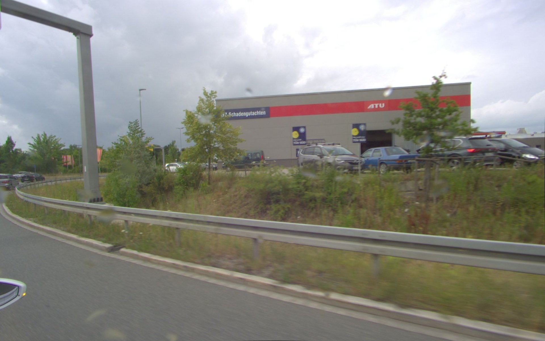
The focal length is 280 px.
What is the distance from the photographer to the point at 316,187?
12.0 m

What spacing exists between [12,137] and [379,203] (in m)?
70.0

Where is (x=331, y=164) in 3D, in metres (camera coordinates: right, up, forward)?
(2.87, 0.55, 13.71)

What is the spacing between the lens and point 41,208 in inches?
455

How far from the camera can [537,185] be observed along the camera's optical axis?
10035mm

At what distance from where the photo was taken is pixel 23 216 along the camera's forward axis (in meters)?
10.2

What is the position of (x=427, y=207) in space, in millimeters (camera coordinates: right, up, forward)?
(5714, -1141, 10283)

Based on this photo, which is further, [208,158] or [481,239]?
[208,158]

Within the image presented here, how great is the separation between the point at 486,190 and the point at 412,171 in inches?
102

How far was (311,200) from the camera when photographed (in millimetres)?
11234

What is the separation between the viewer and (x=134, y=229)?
23.1ft

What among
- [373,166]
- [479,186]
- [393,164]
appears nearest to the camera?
[479,186]

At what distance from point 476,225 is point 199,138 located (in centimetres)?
1172

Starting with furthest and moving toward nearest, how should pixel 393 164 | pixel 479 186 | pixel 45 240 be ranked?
pixel 393 164, pixel 479 186, pixel 45 240

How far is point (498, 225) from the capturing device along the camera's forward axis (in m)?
9.08

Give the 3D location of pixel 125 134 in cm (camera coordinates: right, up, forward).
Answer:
(-1139, 304, 2159)

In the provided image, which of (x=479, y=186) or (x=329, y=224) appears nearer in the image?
(x=329, y=224)

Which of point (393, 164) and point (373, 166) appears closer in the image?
point (393, 164)

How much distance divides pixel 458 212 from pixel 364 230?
11.8 ft

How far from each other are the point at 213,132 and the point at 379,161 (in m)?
8.43

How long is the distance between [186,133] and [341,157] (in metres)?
7.75

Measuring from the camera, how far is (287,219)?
10.5 meters

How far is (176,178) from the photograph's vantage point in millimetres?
17366
